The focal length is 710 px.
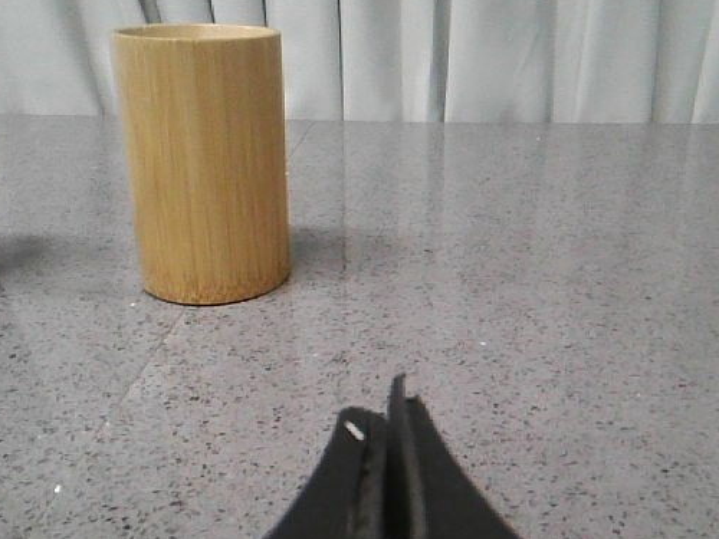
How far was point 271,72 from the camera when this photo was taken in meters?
0.340

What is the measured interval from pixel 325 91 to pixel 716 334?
0.518 m

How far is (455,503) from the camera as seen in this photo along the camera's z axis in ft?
0.270

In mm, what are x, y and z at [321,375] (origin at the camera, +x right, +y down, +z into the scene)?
(-16, 45, 303)

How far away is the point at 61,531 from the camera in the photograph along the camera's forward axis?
0.736 ft

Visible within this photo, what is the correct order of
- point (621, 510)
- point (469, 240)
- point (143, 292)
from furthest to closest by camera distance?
1. point (469, 240)
2. point (143, 292)
3. point (621, 510)

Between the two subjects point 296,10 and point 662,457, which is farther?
point 296,10

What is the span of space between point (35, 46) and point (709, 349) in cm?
72.1

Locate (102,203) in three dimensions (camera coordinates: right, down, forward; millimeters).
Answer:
(-186, -48, 518)

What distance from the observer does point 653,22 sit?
27.23 inches

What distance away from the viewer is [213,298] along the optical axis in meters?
0.363

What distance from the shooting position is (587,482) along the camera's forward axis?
24.0 centimetres

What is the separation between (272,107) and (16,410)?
0.576ft

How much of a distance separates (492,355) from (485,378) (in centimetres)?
2.0

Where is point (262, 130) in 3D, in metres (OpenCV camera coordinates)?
(-0.047, -0.068, 0.344)

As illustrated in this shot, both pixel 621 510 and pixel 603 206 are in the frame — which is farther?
pixel 603 206

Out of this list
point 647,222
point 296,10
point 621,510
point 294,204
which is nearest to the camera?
point 621,510

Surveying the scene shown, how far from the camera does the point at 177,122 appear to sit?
1.071 ft

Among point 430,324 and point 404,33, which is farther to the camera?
point 404,33

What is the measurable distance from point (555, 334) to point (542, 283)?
0.056 m

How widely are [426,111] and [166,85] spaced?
0.473 metres

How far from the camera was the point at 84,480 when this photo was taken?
245 millimetres

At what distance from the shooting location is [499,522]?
0.259 feet
